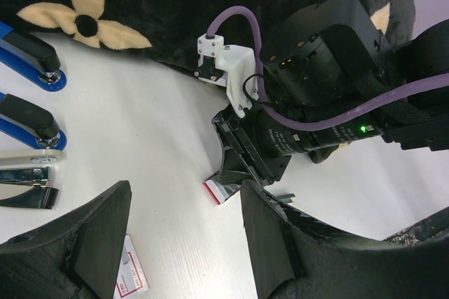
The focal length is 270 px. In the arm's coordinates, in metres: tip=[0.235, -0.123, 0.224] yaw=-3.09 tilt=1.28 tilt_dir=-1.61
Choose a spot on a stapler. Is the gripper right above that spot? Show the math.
Stapler: pixel (18, 49)
Going straight down, the gripper lands at: (139, 227)
Gap right in the picture ≈ -0.166 m
Gap up in the picture ≈ 0.200 m
Picture right, in the arm's axes = (cos(yaw), sin(yaw)) = (cos(-3.09), sin(-3.09)) = (-0.999, -0.052)
Picture up, in the arm's axes = (-sin(yaw), cos(yaw)) = (0.052, -0.999)
Move = gap right × picture right + gap up × picture up = -0.166 × (-0.999, -0.052) + 0.200 × (0.052, -0.999) = (0.176, -0.191) m
Target = tip + move = (0.235, -0.123) + (0.176, -0.191) = (0.411, -0.314) m
Distance to move = √(0.176² + (-0.191)²) = 0.260 m
Lined up (within 0.02 m)? 0.260 ≥ 0.02, so no
